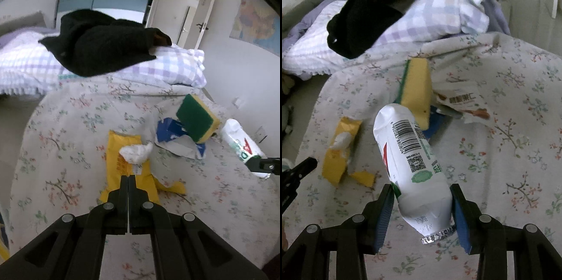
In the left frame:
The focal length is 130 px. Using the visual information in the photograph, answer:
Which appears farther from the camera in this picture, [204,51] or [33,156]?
[204,51]

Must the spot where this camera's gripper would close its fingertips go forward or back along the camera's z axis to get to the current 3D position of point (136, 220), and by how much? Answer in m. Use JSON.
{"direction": "back", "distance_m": 0.063}

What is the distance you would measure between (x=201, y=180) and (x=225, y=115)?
338mm

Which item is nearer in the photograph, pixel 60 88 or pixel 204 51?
pixel 60 88

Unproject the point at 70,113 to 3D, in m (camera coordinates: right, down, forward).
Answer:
(-0.138, -0.055, 0.234)

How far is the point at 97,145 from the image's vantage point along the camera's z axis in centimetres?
20.0

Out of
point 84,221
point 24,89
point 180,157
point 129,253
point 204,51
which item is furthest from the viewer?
point 204,51

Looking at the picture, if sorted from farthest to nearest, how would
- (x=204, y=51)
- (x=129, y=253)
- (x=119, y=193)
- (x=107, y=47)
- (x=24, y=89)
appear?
(x=204, y=51) → (x=24, y=89) → (x=107, y=47) → (x=129, y=253) → (x=119, y=193)

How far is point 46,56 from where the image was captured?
295 mm

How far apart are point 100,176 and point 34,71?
450 mm

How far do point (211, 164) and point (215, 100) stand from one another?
4.491ft

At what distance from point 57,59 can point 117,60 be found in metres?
0.177

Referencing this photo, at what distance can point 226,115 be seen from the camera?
16.32 inches

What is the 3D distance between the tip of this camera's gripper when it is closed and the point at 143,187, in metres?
0.035

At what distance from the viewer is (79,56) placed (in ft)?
0.905

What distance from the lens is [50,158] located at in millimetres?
163

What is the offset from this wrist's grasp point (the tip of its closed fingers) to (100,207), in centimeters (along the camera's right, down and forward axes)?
(-1.2, 0.1, -5.8)

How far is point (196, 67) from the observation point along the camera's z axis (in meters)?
0.304

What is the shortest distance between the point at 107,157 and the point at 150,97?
0.674 feet

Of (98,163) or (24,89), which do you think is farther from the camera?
(24,89)

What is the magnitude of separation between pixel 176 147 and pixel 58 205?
8.36 inches

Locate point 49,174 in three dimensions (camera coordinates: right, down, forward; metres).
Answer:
(-0.125, 0.047, 0.148)

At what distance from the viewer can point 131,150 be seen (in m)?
0.166

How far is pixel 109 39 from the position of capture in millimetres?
258

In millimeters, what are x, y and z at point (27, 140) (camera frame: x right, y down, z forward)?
(-197, -2, 172)

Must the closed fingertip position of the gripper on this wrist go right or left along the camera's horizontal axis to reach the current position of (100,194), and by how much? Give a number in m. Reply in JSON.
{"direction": "left", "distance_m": 0.037}

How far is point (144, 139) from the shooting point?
0.233 m
